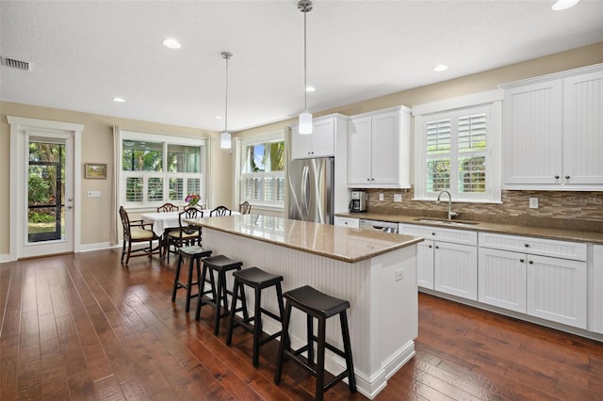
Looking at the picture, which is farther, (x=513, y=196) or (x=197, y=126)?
(x=197, y=126)

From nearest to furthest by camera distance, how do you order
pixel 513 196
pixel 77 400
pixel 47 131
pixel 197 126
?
1. pixel 77 400
2. pixel 513 196
3. pixel 47 131
4. pixel 197 126

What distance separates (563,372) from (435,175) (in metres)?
2.48

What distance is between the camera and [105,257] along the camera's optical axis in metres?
5.37

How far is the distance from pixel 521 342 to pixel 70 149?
722cm

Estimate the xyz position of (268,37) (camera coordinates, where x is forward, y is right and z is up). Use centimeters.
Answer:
(284, -31, 153)

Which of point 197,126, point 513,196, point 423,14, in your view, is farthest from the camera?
point 197,126

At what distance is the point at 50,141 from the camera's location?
5480 millimetres

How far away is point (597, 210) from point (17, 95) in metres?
7.58

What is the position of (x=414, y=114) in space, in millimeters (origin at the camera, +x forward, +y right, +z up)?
(4203, 1562, 1196)

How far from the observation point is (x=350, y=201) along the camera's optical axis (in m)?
4.93

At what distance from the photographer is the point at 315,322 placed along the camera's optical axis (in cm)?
223

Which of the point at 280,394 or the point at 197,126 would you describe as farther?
the point at 197,126

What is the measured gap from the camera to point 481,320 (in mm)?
2939

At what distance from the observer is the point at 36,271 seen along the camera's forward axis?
4508 mm

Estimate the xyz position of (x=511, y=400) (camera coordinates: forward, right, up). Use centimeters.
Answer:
(183, 127, -121)

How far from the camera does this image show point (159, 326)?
280 centimetres

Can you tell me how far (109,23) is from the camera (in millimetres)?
2600

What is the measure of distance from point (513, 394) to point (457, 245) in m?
1.61

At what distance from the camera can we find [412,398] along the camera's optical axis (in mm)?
1857

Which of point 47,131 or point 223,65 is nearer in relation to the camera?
point 223,65

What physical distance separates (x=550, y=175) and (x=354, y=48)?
2271mm

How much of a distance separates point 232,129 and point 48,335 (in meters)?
5.47
